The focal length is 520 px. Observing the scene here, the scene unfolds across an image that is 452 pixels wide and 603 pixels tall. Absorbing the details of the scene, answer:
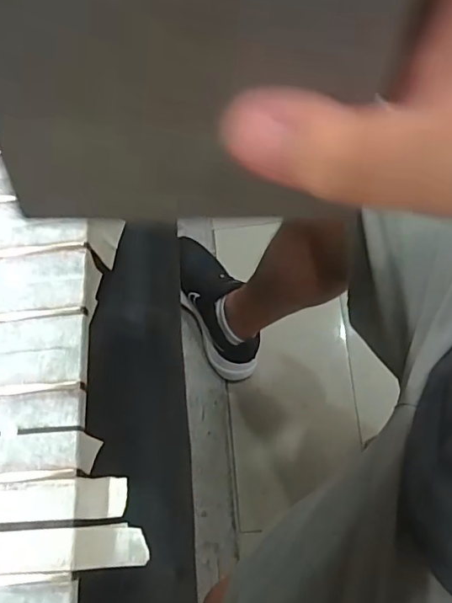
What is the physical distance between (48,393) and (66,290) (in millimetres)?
38

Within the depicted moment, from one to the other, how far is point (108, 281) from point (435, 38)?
137 millimetres

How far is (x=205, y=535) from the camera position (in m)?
0.826

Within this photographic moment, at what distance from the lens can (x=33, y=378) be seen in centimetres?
17.2

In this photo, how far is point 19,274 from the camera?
0.189 m

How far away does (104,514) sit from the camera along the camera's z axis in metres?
0.162

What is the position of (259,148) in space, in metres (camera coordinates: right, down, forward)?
(0.008, -0.036, 0.131)

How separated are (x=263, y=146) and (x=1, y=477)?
0.128 metres

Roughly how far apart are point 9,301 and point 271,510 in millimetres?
787

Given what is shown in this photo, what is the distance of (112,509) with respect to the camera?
0.162 meters

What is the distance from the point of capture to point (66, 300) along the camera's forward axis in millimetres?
184

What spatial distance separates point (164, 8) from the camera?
0.116 meters

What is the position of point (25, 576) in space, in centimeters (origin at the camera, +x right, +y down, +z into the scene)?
(-6.1, 8.4, 14.6)

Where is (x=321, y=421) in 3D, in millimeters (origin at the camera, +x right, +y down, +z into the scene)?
(176, 233, 944)

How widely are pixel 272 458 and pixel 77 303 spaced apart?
2.605 ft

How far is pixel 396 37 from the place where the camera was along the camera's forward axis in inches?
4.92

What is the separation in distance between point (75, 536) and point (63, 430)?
34 mm

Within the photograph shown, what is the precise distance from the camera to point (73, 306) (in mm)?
182
